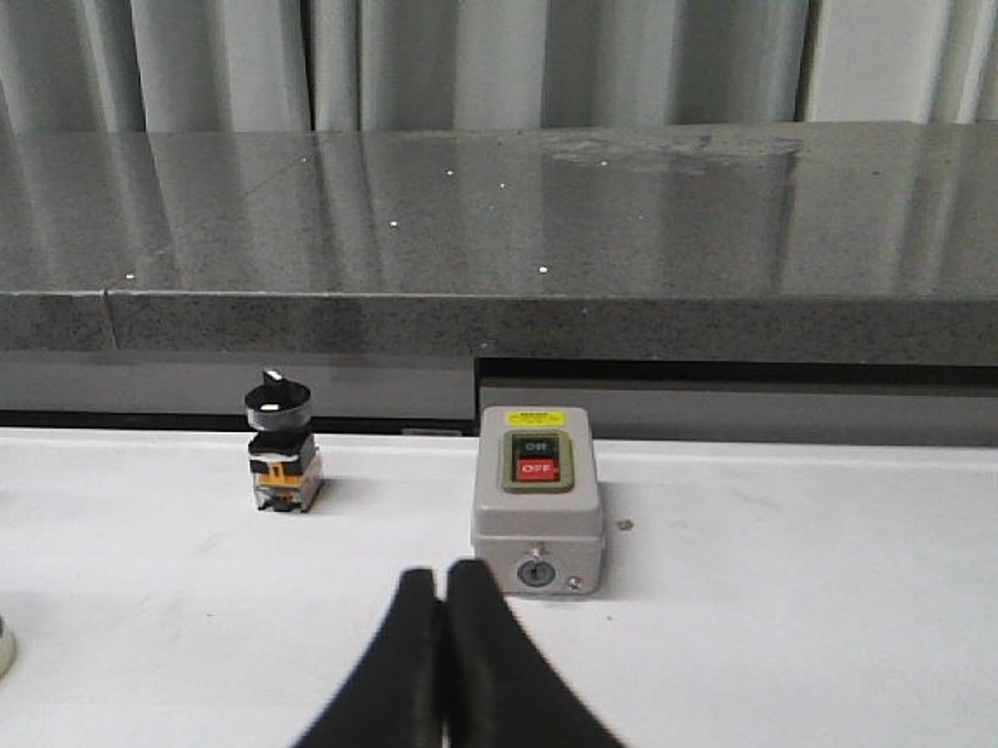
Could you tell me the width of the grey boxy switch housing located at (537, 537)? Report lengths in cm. The grey boxy switch housing located at (537, 537) is roughly 5.5 cm across.
